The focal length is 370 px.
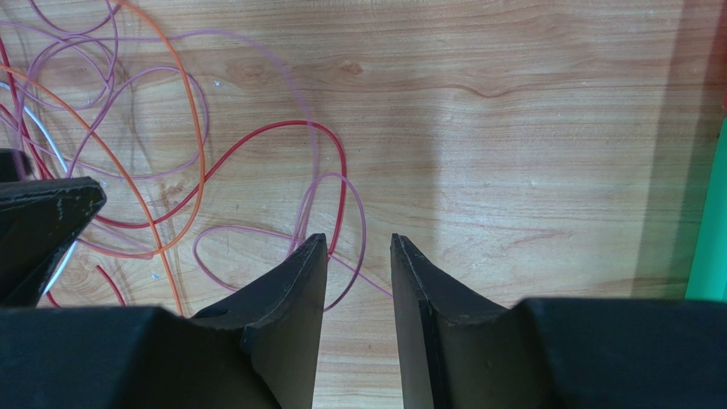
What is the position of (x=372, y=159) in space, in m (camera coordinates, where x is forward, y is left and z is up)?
(0.168, -0.006, 0.020)

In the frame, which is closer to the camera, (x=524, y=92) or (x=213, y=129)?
(x=524, y=92)

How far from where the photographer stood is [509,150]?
0.159 m

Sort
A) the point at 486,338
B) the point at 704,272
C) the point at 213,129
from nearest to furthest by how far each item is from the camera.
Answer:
the point at 486,338 < the point at 704,272 < the point at 213,129

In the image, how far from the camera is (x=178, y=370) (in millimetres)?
35

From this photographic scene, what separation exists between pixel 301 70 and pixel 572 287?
158 mm

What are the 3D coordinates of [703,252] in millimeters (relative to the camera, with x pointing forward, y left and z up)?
(130, -124, -18)

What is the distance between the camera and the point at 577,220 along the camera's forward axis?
16.1 cm

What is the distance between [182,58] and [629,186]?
0.208 m

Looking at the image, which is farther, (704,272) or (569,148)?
(569,148)

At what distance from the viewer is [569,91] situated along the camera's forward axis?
0.151 metres

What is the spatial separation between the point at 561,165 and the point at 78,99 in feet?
0.763

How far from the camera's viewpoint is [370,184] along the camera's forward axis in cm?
17.0

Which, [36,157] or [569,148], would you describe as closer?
[569,148]

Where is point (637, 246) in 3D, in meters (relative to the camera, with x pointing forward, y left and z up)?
(0.159, -0.123, -0.019)

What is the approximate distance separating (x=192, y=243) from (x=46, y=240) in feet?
0.228

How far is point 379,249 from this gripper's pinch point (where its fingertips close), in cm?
2.9

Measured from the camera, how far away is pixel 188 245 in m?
0.189

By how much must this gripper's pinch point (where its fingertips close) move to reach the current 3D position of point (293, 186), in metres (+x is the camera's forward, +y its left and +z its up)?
(0.026, 0.031, 0.025)

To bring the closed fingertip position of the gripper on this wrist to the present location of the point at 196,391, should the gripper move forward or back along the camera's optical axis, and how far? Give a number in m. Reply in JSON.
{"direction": "back", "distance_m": 0.110}

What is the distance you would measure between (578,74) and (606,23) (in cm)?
2.1

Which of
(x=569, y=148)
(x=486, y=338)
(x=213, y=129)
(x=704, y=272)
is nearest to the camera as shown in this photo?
(x=486, y=338)

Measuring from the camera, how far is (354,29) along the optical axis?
0.158 meters

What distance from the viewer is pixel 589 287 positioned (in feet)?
0.543

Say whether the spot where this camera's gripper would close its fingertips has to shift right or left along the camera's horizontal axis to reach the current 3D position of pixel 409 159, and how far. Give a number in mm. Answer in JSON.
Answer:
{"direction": "right", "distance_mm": 23}

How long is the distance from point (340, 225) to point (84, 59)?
0.150m

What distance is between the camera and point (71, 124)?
18.5 centimetres
